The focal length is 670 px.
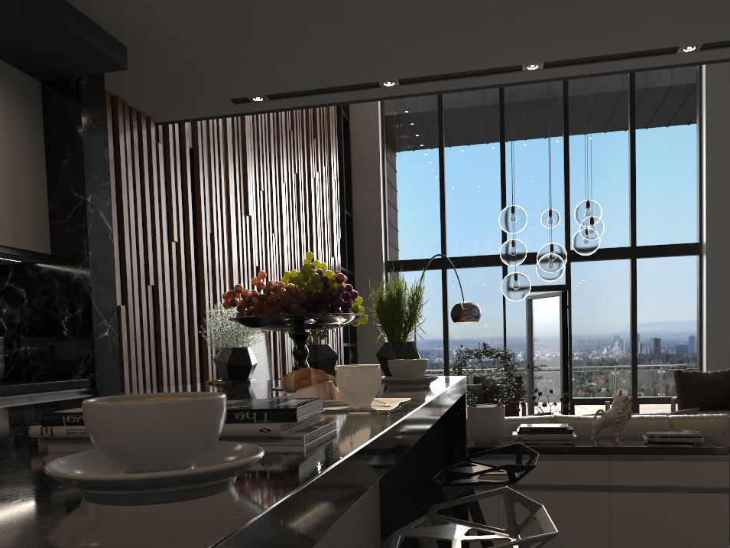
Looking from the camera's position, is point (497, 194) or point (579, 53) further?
point (497, 194)

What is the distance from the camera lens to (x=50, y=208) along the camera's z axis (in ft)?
10.7

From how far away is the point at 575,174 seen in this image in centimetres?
960

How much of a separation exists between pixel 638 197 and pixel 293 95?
270 inches

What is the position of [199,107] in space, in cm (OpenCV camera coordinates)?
(-94, -93, 402)

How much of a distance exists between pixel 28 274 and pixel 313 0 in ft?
5.94

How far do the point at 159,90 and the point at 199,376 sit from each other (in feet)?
5.75

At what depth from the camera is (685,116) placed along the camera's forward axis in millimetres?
9379

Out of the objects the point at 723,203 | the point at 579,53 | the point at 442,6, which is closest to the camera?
the point at 442,6

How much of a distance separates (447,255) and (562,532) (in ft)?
21.9

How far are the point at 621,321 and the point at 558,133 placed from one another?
274 cm

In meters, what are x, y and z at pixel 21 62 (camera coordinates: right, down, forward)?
(-1.50, -0.91, 3.13)

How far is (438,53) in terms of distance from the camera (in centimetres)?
342

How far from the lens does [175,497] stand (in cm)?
43

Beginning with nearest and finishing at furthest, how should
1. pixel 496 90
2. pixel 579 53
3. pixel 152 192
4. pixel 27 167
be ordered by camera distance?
1. pixel 27 167
2. pixel 579 53
3. pixel 152 192
4. pixel 496 90

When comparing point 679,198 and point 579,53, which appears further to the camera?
point 679,198

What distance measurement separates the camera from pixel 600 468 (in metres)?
3.39

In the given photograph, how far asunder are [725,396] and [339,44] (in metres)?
6.57

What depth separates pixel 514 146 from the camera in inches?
387

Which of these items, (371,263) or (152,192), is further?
(371,263)

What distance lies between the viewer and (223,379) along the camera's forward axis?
216 cm

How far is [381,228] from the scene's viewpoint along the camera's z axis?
32.3ft

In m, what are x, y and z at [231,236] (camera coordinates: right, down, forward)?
(-1.00, -0.27, 5.15)
